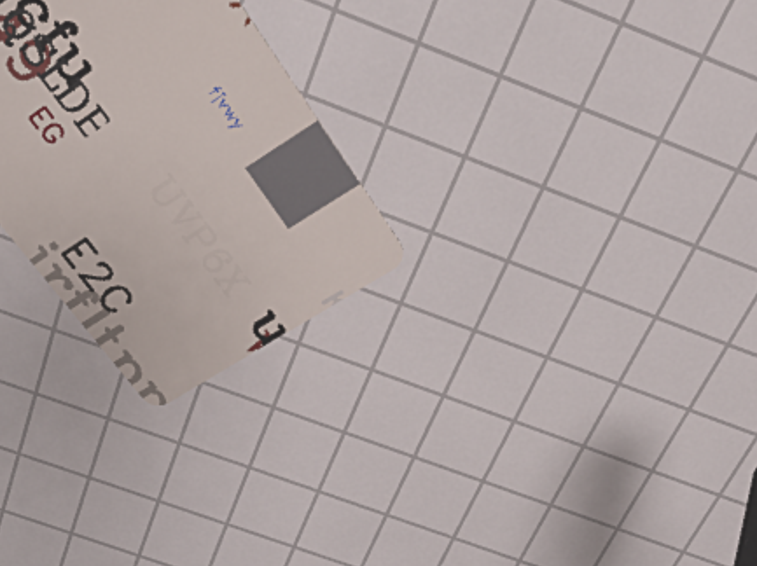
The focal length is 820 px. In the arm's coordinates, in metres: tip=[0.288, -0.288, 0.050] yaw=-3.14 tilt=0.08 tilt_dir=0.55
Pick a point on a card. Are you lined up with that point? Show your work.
Card: pixel (121, 138)
Where the gripper would land: (332, 381)
Offset right in the image ≈ -0.036 m
Offset up in the image ≈ 0.042 m
Image right, in the arm's axes = (cos(yaw), sin(yaw)) = (cos(-3.14), sin(-3.14)) = (-1.000, -0.002)
Image up, in the arm's axes = (-sin(yaw), cos(yaw)) = (0.002, -1.000)
Move = offset right · image right + offset up · image up = -0.036 · (-1.000, -0.002) + 0.042 · (0.002, -1.000) = (0.036, -0.042) m
Target = tip + move = (0.288, -0.288) + (0.036, -0.042) = (0.324, -0.330) m
Distance to move = √(0.036² + (-0.042)²) = 0.055 m
Lined up (within 0.02 m)? 0.055 ≥ 0.02, so no
